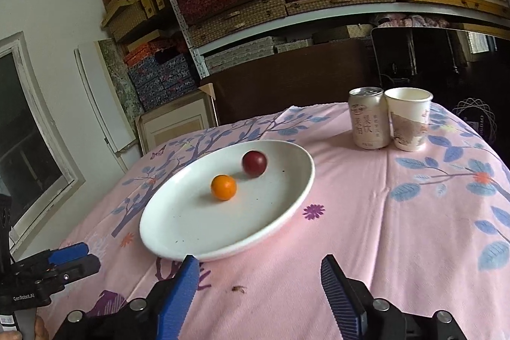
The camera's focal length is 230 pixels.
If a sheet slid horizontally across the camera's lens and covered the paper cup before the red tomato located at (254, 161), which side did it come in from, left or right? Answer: right
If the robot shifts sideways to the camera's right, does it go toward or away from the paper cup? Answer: toward
